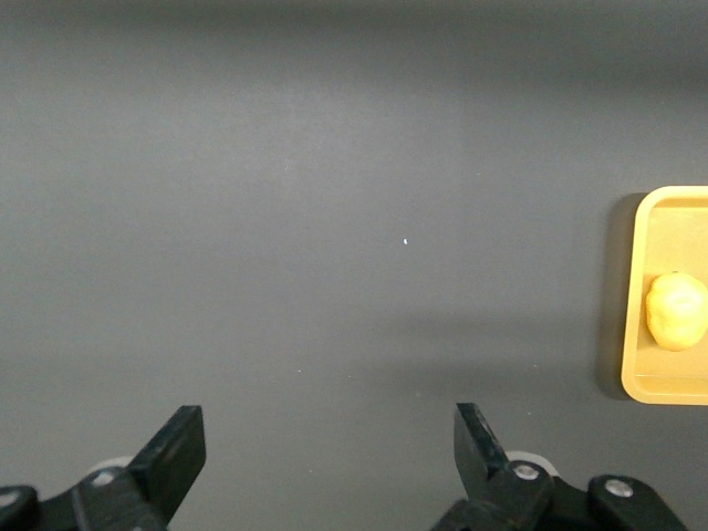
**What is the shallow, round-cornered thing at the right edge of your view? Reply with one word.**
Tray

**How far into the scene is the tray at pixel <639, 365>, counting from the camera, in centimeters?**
54.0 centimeters.

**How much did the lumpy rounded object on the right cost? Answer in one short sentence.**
I can't tell its price from the picture.

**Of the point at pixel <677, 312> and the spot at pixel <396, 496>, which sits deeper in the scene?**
The spot at pixel <396, 496>.

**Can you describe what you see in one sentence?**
I see a plain grey surface with a yellow container holding a rounded yellow object at the right edge, and black gripper parts along the bottom.

